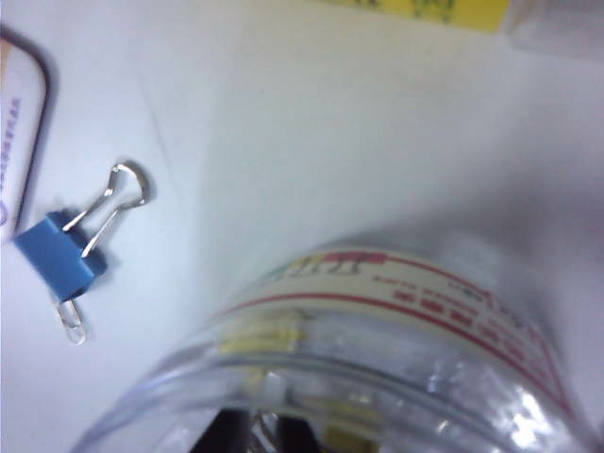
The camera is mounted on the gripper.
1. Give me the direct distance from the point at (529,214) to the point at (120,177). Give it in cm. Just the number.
11.5
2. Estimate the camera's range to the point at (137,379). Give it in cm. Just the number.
15.0
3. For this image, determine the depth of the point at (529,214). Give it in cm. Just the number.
10.0
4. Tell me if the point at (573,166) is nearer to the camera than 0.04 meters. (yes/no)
No
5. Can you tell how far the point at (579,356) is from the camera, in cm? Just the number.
10.4
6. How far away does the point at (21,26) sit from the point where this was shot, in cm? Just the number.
13.1
